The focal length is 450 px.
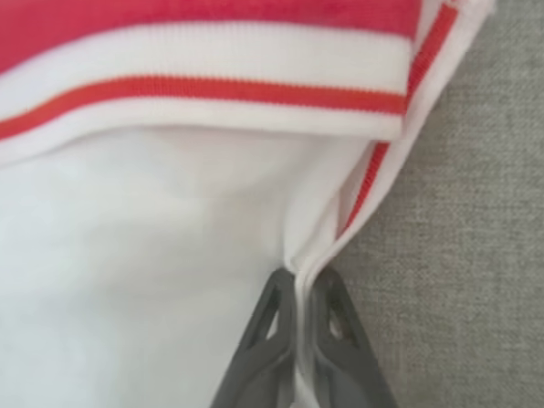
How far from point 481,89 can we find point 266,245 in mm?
55

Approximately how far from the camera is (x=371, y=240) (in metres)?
0.093

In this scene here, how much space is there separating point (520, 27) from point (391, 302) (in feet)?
0.205

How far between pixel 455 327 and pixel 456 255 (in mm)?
15

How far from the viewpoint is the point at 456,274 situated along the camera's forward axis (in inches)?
3.52

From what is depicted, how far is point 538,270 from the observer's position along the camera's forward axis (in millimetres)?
86

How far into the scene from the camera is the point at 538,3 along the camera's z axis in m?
0.088

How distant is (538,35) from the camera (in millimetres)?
88

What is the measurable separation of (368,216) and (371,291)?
0.63 inches

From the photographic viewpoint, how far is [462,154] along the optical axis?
9.0cm

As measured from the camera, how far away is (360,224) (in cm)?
9.0

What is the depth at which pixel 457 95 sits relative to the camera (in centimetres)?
9.0

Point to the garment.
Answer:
(8,271)

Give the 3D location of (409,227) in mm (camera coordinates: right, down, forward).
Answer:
(29, 5, 91)

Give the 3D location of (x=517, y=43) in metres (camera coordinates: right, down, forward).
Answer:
(0.050, -0.033, 0.088)
